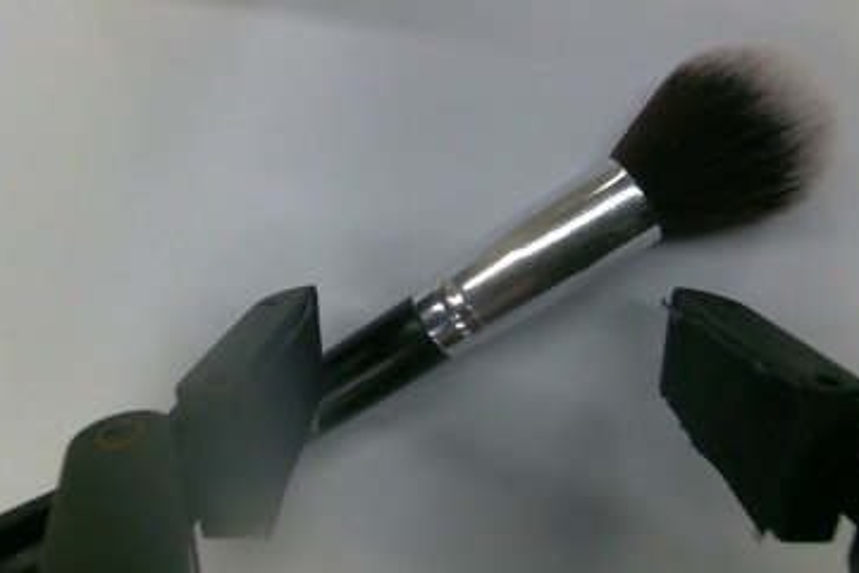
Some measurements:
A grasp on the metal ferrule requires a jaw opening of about 2 centimetres.
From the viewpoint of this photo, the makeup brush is 10 centimetres away.
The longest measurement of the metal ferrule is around 5 centimetres.
